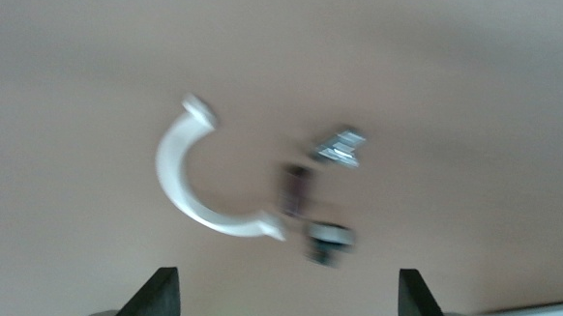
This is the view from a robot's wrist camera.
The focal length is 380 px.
Find the white curved clamp. Give the pixel, then the depth in centimeters. Not visible? Then just say "null".

(171, 166), 45.5 cm

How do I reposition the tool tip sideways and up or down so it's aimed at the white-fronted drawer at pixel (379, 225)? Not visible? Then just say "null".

null

